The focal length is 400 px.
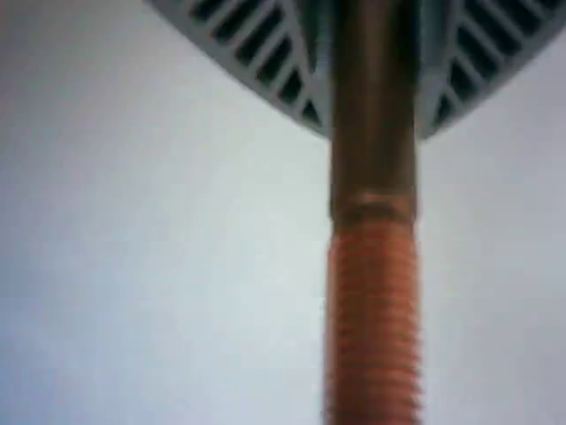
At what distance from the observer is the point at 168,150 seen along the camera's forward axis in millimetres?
233

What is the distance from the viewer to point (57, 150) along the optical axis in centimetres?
25.3

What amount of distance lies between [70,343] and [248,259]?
0.173 m

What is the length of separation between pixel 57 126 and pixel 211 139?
0.102 metres

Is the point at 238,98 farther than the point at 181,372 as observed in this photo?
No

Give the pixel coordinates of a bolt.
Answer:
(371, 310)

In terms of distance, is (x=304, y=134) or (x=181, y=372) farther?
(x=181, y=372)

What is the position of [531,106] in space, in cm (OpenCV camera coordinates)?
(11.3, -4.8, 18.1)

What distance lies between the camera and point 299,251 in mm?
235

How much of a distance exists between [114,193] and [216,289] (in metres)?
0.089

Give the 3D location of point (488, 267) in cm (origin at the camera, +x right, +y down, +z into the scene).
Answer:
(10.7, 2.9, 20.9)

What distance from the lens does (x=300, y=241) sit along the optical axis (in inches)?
9.13

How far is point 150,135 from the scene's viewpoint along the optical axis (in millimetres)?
233

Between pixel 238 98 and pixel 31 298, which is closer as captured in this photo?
pixel 238 98

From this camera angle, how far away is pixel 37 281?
29.6 cm

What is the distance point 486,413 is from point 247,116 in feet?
0.726

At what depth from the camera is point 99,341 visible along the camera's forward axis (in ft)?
0.994

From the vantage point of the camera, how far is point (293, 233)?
0.759ft
